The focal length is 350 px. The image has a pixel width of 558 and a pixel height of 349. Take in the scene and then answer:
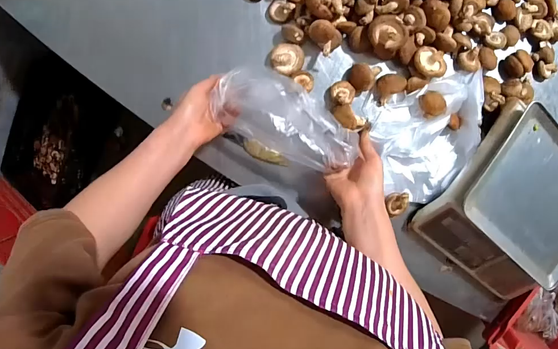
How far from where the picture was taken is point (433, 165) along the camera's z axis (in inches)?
22.96

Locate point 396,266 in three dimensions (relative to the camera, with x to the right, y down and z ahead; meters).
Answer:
(0.158, 0.129, 0.451)

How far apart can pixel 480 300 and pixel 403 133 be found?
43.4cm

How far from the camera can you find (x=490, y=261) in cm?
57.8

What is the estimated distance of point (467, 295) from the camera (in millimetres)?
645

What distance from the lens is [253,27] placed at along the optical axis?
0.580 m

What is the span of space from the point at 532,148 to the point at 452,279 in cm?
31.7

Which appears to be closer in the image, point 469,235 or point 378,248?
point 378,248

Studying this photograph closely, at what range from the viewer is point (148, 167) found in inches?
17.29

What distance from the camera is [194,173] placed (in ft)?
2.419

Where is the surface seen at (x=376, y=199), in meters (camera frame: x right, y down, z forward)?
(0.137, 0.037, 0.479)

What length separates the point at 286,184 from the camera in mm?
639

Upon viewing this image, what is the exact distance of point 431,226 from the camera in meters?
0.582

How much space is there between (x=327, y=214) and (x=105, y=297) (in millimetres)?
495

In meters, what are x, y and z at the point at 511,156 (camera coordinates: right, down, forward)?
(0.380, -0.023, 0.484)

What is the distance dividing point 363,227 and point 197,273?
287 mm

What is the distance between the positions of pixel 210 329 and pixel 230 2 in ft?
1.802

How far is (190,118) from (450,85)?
1.423 ft

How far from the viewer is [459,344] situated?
1.234ft
